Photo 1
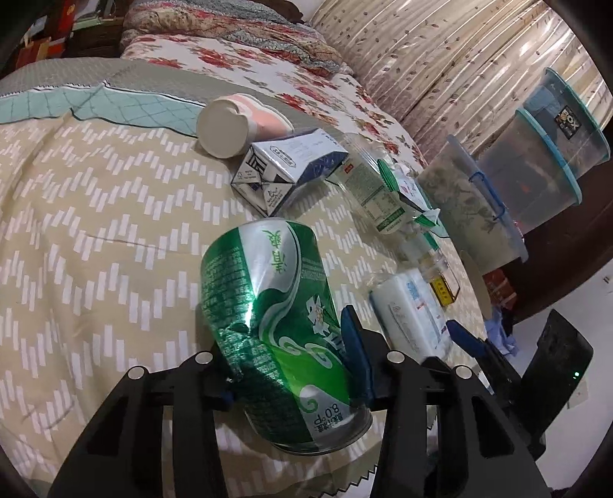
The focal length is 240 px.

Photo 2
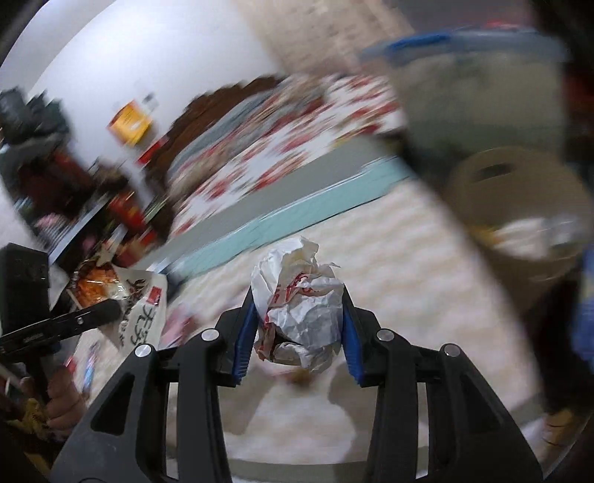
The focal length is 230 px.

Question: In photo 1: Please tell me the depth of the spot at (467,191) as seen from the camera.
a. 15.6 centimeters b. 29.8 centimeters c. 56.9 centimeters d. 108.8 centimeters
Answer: c.

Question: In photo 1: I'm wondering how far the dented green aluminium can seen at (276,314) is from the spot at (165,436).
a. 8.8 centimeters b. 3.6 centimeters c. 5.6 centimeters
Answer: a.

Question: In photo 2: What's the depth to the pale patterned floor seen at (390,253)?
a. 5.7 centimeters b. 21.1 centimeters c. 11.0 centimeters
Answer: b.

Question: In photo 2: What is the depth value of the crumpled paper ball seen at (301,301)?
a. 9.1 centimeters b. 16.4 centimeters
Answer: a.

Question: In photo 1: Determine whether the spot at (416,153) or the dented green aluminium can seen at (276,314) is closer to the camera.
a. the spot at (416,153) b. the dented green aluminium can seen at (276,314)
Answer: b.

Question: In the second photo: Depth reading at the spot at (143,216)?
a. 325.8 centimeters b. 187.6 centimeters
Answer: b.

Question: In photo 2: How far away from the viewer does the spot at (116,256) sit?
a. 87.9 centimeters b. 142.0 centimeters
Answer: b.

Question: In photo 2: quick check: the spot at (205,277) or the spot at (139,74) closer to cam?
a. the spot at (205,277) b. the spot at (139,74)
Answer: a.

